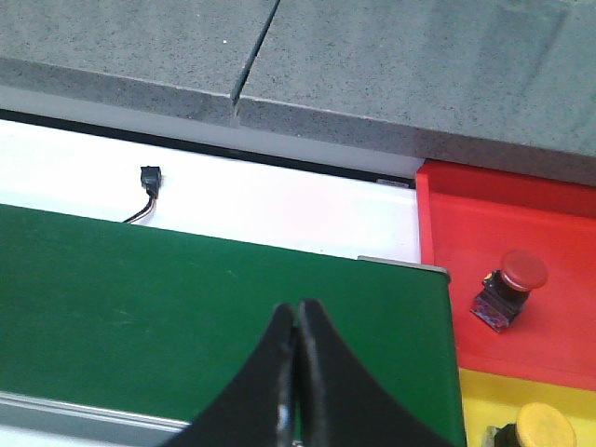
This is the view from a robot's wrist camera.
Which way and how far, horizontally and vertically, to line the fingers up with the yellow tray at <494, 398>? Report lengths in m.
Right: 0.159 metres and down: 0.205 metres.
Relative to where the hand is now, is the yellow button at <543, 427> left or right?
Right.
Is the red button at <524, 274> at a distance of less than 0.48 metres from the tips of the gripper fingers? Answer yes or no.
Yes.
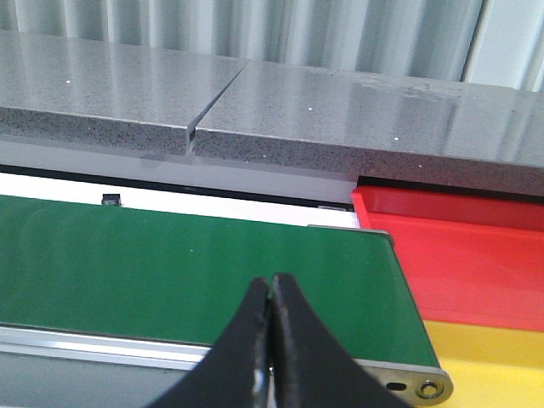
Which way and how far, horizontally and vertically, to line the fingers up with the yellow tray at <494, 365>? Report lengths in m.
Right: 0.176 metres and down: 0.177 metres.
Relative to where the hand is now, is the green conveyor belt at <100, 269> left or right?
Left.
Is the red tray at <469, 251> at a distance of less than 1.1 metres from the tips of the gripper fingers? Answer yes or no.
Yes.
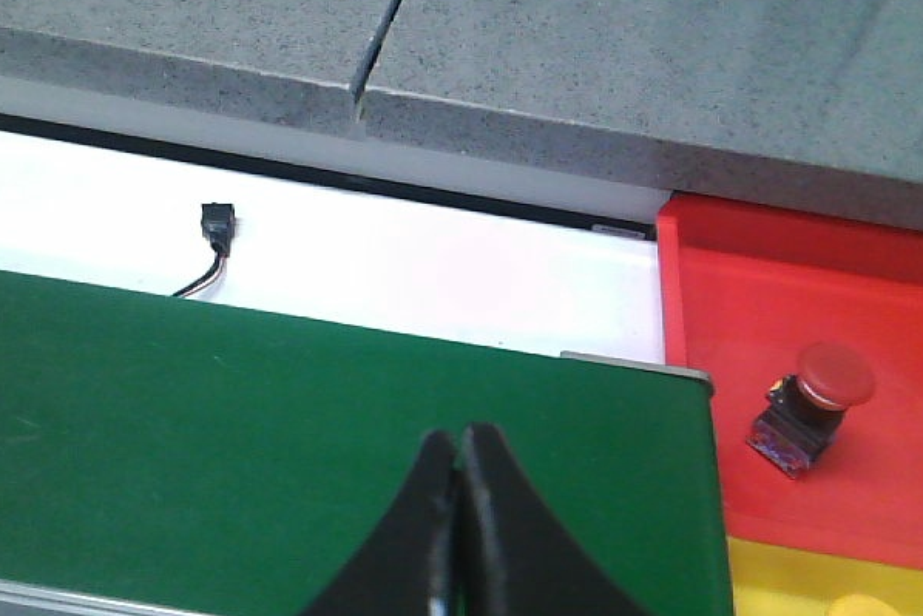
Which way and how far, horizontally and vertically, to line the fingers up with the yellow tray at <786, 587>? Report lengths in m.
Right: 0.159 metres and down: 0.206 metres.
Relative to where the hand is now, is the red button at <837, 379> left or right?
Right.
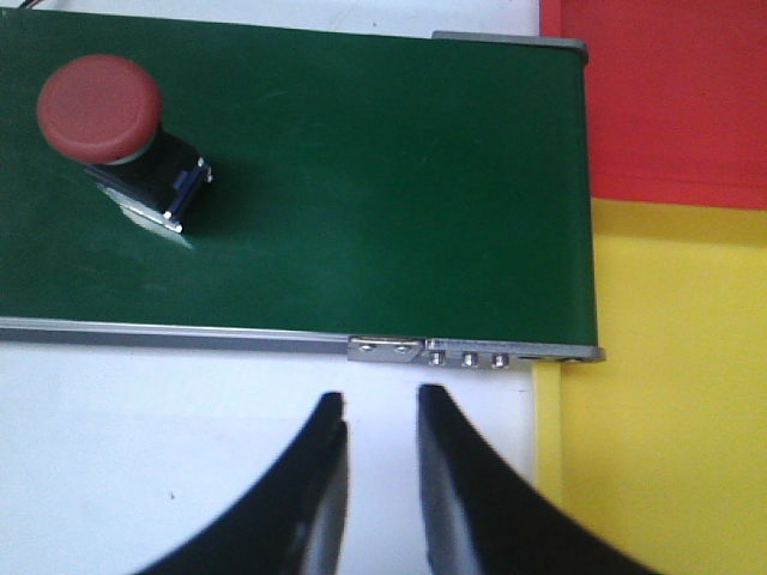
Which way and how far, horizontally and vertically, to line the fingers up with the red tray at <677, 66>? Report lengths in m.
Right: 0.182 metres and up: 0.062 metres.
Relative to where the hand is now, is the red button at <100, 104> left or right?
Left.
